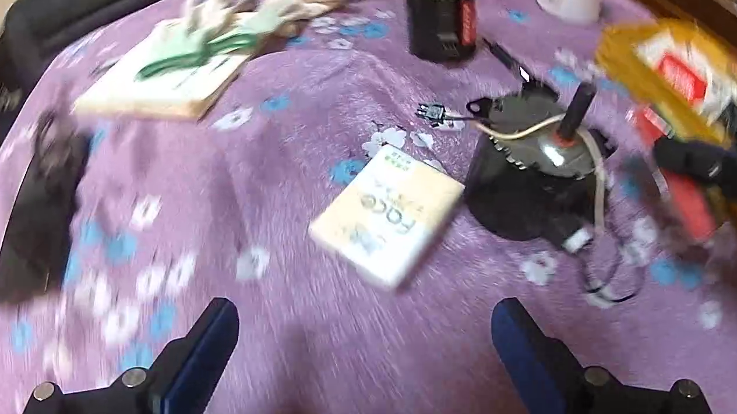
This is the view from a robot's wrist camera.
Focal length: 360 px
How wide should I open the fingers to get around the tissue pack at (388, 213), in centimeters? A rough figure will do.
It measures about 5 cm.
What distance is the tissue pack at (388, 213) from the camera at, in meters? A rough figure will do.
Looks like 0.16 m.
